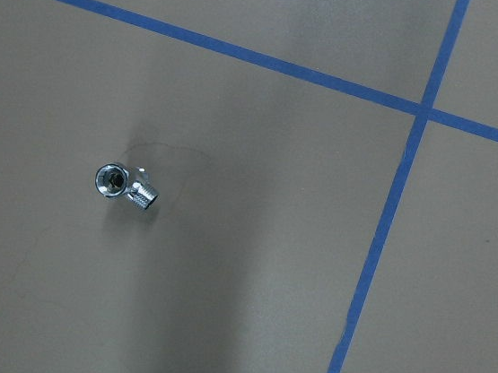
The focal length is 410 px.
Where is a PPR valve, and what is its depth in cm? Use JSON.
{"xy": [116, 179], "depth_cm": 31.5}
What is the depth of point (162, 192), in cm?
35.4
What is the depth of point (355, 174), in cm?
34.5
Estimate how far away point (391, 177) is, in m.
0.343
